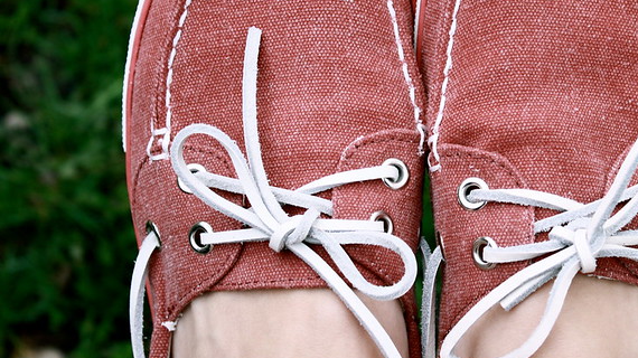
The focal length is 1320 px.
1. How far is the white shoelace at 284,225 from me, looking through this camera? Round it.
0.39 m
